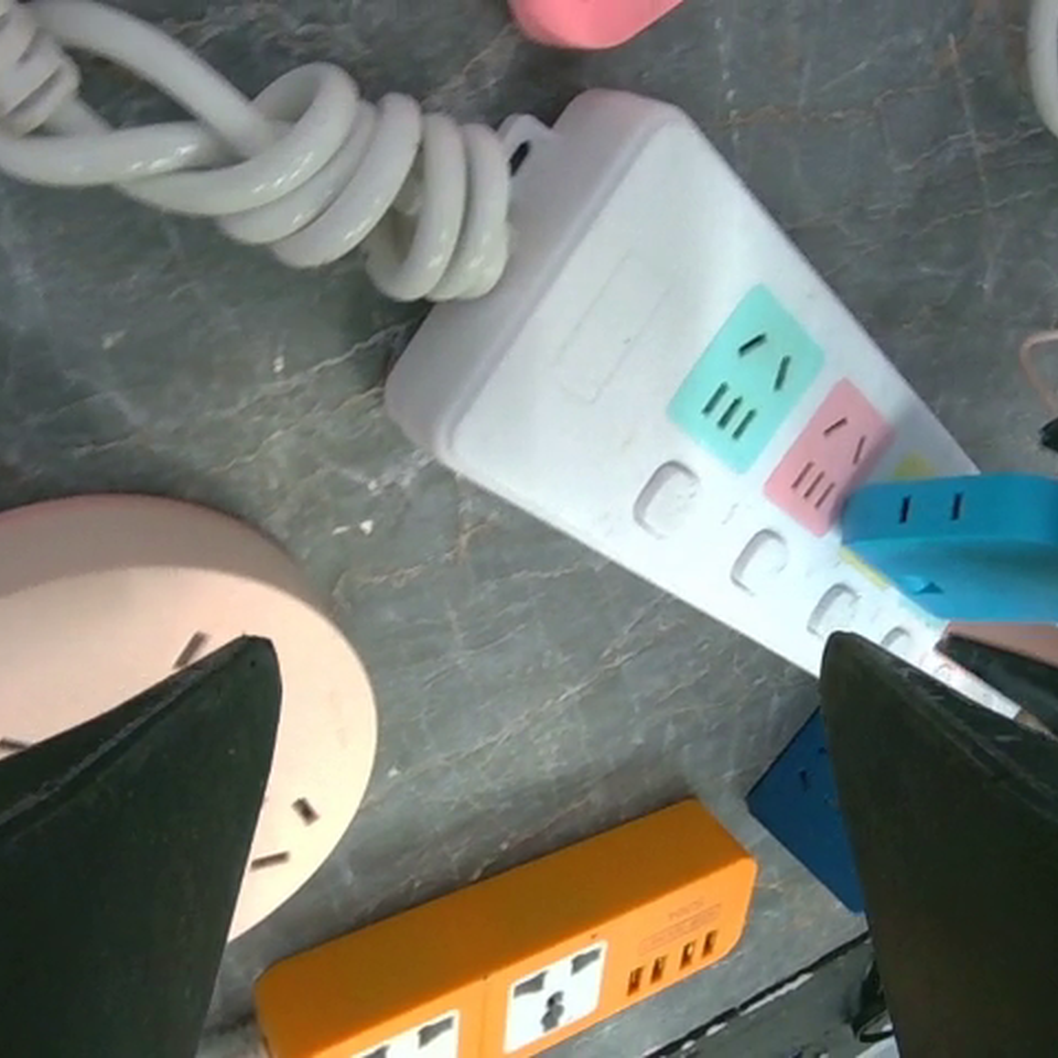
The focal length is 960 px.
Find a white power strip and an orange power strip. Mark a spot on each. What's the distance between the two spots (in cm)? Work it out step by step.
White power strip: pixel (655, 391), depth ≈ 19.7 cm
Orange power strip: pixel (474, 979), depth ≈ 26.2 cm
Difference in the image plane ≈ 15.8 cm
Depth difference = 26.2 - 19.7 = 6.5 cm
Straight-line distance = √(difference in the image plane² + depth difference²) = √(15.8² + 6.5²) = 17.1 cm
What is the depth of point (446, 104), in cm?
17.8
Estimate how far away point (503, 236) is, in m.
0.166
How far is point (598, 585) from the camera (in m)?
0.260
